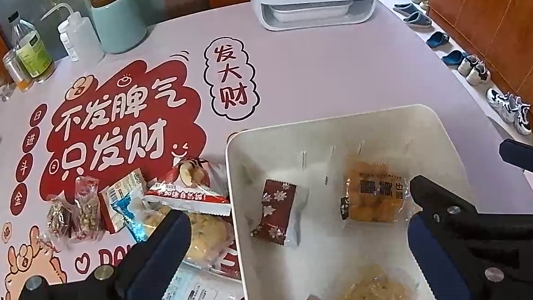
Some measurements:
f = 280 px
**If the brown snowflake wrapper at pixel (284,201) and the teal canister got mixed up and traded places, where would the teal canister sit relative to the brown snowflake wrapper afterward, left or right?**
right

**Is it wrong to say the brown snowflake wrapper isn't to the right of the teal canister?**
yes

